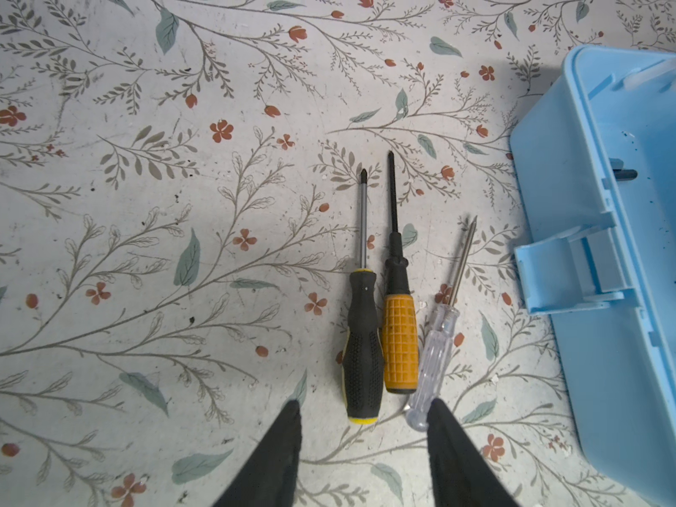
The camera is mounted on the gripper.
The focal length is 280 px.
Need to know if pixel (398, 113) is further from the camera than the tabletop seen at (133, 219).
Yep

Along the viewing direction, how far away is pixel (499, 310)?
7.9 inches

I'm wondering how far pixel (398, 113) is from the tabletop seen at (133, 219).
8.1 inches

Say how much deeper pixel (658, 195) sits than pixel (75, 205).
1.4 inches

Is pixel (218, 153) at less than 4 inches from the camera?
Nope

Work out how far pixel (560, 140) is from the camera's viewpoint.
7.0 inches

